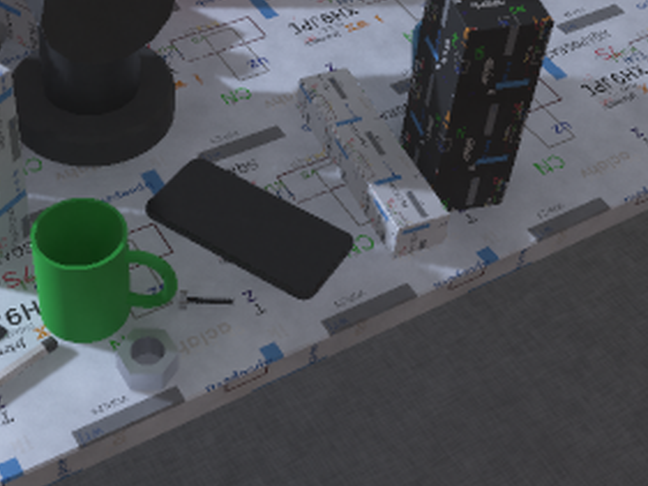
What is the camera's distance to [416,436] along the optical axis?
1643mm

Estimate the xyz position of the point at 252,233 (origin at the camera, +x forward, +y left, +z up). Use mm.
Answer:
(916, 57, 8)

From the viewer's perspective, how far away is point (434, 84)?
35.15 inches

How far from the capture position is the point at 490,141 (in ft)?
2.981

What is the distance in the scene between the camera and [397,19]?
1.126 m

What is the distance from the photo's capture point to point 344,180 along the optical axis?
971 mm

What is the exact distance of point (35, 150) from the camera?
956 millimetres

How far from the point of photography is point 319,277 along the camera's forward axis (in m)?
0.894

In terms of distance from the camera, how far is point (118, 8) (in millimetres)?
857

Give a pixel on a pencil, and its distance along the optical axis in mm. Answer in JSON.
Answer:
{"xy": [1, 378], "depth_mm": 807}

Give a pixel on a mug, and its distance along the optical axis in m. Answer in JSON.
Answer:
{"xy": [98, 289], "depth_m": 0.803}
